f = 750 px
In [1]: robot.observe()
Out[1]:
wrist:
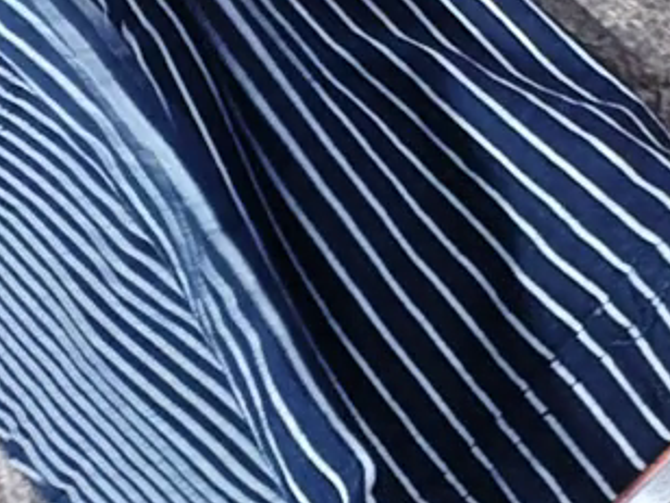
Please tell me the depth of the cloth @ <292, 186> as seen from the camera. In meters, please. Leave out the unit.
0.167
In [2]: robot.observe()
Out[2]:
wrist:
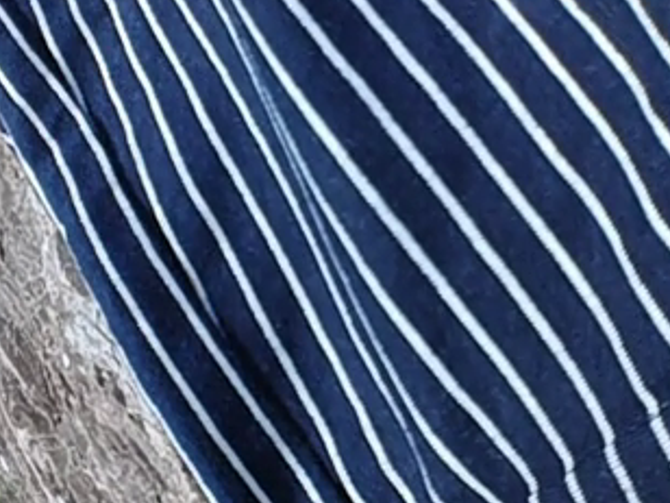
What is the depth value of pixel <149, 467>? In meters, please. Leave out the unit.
0.147
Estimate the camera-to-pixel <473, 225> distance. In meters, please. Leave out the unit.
0.086
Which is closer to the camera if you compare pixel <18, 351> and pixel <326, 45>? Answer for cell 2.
pixel <326, 45>
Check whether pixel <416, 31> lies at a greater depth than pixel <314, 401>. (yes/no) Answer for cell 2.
No.
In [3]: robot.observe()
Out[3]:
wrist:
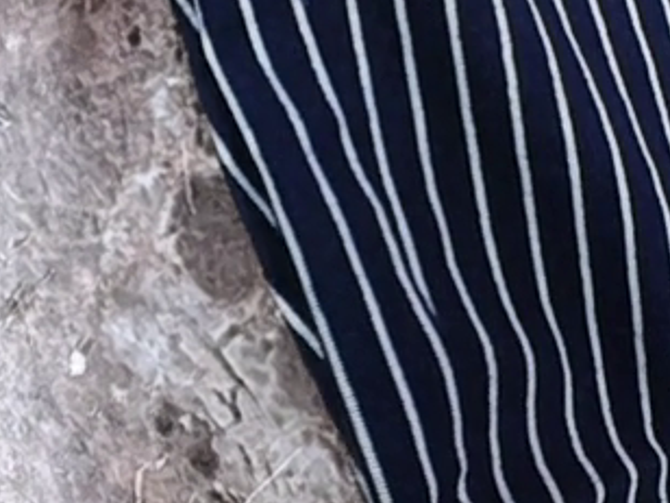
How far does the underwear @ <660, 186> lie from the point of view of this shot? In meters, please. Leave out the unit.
0.100
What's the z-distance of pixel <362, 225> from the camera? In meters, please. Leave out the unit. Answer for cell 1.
0.156
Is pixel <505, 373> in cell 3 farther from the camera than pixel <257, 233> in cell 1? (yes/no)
No.
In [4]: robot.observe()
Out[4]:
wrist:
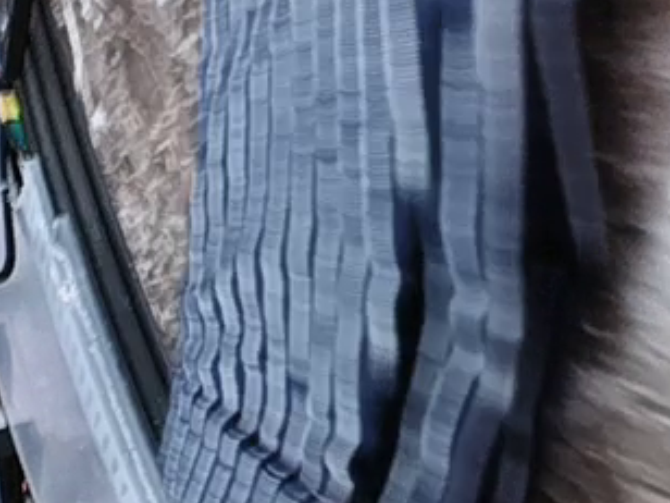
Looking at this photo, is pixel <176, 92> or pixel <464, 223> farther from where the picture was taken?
pixel <176, 92>
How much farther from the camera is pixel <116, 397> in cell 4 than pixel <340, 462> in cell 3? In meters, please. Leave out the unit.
0.177
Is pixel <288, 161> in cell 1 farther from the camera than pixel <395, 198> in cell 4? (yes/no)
Yes.
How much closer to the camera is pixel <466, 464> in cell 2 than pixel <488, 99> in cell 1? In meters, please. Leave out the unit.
0.051
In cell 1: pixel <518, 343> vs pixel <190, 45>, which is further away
pixel <190, 45>
